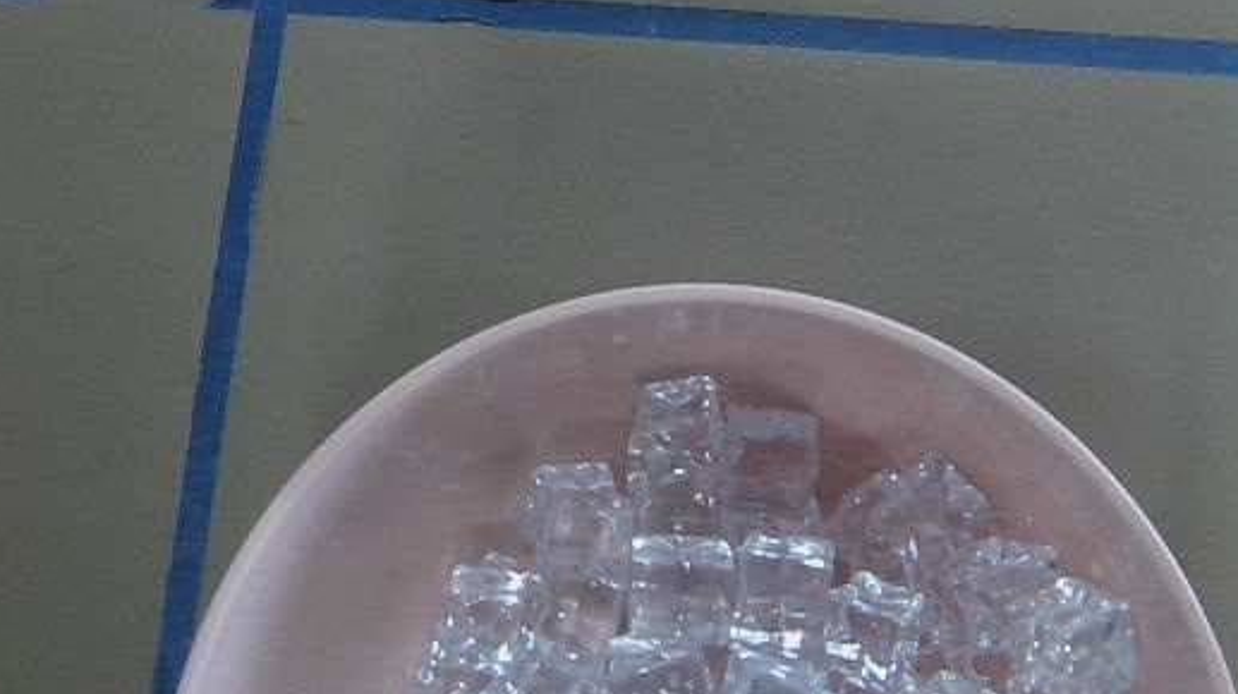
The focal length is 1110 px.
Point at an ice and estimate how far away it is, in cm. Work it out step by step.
Location: (781, 570)
Endpoints: (778, 653), (786, 536)
Size in pixels = √((786 - 778)² + (653 - 536)²) = 117 px
True size ≈ 2.6 cm
Depth = focal length × true size / size in pixels = 1110 × 2.6 / 117 = 24.7 cm
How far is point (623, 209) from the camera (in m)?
0.321
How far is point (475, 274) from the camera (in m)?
0.320
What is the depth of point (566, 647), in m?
0.263
